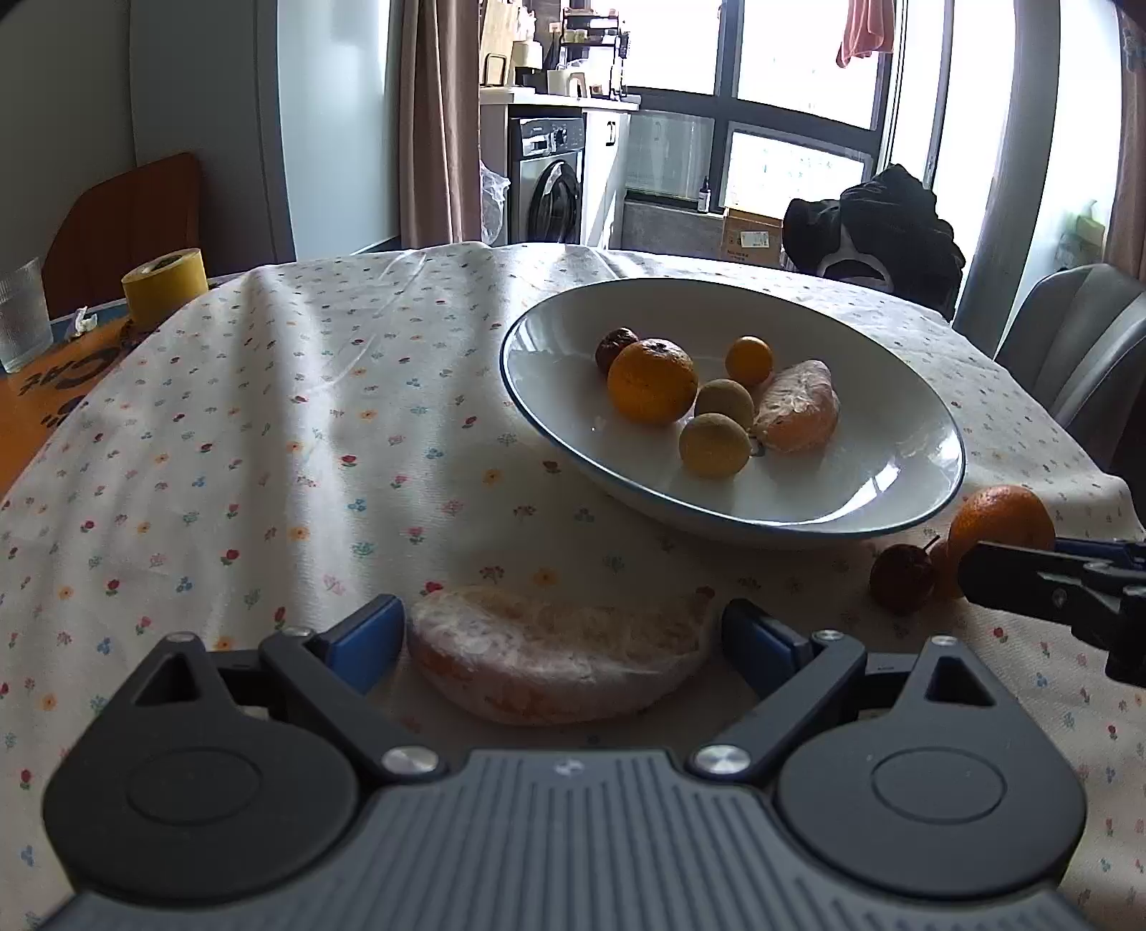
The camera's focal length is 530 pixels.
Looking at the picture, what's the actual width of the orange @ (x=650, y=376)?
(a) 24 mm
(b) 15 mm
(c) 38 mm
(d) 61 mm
c
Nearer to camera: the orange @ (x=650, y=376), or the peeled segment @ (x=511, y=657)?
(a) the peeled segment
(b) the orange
a
